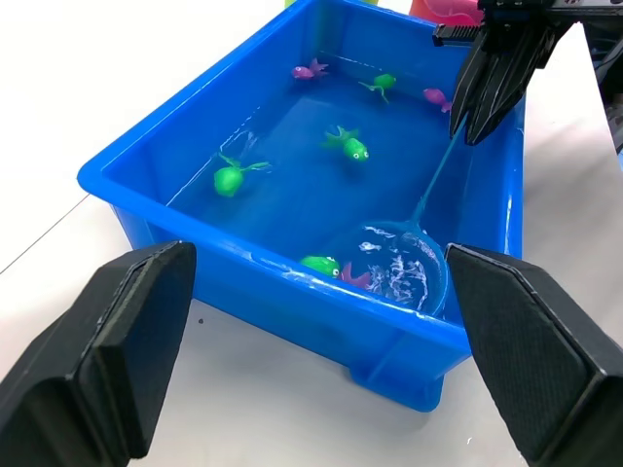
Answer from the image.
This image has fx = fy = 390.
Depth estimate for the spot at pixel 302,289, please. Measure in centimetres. 14.9
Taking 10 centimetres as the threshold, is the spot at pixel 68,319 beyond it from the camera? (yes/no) No
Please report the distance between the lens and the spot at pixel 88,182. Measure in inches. 6.5
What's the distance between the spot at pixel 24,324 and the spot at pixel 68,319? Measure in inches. 7.3
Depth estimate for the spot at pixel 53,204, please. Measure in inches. 10.1
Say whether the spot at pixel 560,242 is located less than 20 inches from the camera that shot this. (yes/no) Yes
